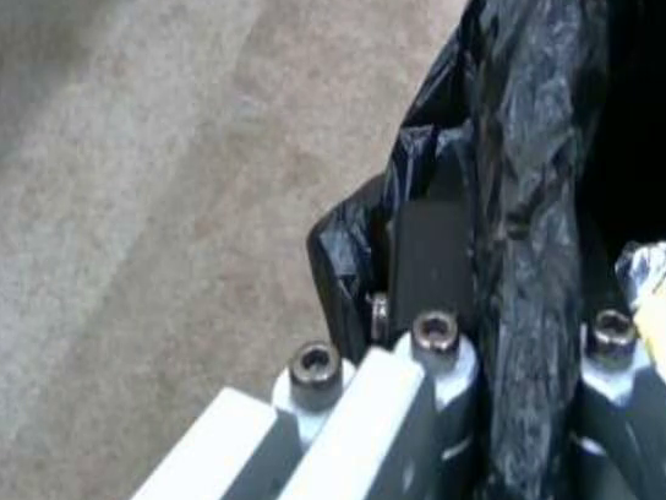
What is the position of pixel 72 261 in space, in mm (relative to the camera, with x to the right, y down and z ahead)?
(-192, 5, 486)

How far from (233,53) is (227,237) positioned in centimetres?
17.3

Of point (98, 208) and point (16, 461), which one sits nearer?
point (16, 461)

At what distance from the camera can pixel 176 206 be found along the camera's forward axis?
512mm

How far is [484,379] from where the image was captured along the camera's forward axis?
9.3 cm

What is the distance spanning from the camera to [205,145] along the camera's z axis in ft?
1.789

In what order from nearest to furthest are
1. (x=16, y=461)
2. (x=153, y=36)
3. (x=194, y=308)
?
(x=16, y=461) < (x=194, y=308) < (x=153, y=36)

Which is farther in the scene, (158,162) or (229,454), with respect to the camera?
(158,162)

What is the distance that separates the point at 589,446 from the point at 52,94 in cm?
57.2

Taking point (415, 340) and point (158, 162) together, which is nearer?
point (415, 340)

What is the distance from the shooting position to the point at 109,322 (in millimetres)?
462

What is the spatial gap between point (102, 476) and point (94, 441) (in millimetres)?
19

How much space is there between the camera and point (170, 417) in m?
0.428

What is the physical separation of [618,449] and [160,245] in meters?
0.444

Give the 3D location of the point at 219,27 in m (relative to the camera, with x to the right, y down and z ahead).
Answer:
(-0.113, -0.170, 0.623)

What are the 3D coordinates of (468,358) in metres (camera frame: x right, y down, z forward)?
(0.022, 0.013, 0.095)

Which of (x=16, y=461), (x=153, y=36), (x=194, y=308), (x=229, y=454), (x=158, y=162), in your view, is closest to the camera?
(x=229, y=454)

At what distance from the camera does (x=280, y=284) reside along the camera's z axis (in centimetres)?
47.9

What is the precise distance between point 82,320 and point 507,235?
0.423 metres

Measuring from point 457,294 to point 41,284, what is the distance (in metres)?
0.438

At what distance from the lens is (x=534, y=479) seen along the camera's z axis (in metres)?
0.084

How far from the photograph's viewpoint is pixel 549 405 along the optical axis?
0.086m

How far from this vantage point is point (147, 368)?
17.52 inches
